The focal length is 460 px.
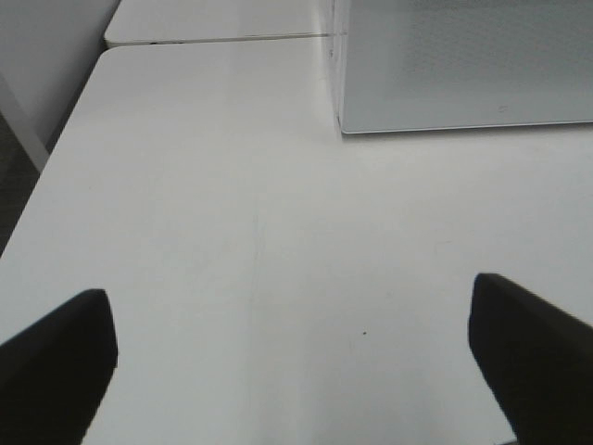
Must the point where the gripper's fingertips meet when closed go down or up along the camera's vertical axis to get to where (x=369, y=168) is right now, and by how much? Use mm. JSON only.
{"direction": "up", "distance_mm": 69}

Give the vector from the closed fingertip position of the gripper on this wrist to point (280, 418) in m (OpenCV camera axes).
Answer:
(-0.010, 0.125, 0.213)

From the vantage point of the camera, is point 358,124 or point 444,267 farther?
point 358,124

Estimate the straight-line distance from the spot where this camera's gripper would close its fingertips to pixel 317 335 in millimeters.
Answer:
267

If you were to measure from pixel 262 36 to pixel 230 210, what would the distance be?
347 mm

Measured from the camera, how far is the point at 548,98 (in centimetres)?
49.3

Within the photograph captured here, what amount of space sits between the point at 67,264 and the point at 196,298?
134 mm

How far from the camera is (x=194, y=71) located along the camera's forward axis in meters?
0.645

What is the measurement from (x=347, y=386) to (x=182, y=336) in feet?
0.460

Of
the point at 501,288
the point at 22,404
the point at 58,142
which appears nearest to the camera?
the point at 22,404

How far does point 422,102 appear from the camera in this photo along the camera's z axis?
49.3 centimetres

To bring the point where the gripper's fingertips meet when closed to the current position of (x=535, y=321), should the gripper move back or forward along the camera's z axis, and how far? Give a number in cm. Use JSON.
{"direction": "back", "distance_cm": 2.7}

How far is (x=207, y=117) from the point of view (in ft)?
1.887

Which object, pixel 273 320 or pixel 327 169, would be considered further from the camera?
pixel 327 169

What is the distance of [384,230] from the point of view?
0.444 m

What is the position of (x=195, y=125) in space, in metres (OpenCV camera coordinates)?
(-0.123, -0.095, 0.565)

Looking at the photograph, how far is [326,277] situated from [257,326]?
7.6 centimetres

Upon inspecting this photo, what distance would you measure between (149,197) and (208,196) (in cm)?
6.2

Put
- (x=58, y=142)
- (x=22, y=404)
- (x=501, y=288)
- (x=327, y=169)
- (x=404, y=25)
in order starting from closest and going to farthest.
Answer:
(x=22, y=404)
(x=501, y=288)
(x=404, y=25)
(x=327, y=169)
(x=58, y=142)

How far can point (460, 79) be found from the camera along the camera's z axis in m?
0.473

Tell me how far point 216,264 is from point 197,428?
0.463 ft

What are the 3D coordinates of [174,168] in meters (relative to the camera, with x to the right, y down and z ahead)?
(-0.136, -0.038, 0.516)

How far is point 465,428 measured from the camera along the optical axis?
0.325 meters

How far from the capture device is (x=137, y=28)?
729 millimetres

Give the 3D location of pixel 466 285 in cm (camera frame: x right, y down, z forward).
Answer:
(14.9, 7.2, 40.0)

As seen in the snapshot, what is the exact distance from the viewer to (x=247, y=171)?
0.506 meters

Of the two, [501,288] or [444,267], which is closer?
[501,288]
